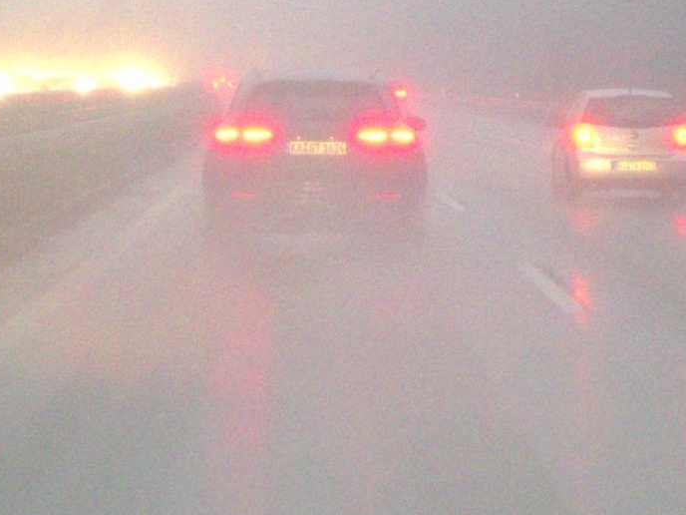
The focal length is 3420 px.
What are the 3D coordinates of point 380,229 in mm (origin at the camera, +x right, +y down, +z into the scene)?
(297, -223, 26984)

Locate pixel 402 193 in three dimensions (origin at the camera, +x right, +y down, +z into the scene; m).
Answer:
(0.47, -0.50, 26.96)

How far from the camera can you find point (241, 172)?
88.5 ft

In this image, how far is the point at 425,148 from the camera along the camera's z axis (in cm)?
2701

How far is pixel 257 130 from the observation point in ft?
88.7

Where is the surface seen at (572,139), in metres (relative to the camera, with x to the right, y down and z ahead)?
(2.79, -1.43, 41.47)

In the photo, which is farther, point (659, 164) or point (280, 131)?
point (659, 164)

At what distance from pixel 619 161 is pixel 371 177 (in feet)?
48.4

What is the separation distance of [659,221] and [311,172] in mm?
14917

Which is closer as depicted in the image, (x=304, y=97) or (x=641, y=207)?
(x=304, y=97)

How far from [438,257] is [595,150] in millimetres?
14689

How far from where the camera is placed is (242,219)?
26.9m

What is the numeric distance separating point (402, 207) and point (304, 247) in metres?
0.84

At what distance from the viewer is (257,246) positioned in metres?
27.0

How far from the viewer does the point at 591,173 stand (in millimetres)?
41324

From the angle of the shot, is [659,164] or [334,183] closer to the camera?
[334,183]

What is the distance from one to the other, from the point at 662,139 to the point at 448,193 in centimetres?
1458

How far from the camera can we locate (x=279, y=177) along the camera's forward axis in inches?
1061

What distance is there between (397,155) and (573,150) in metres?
14.4

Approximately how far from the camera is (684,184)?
4138 cm

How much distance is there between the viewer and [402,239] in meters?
27.0
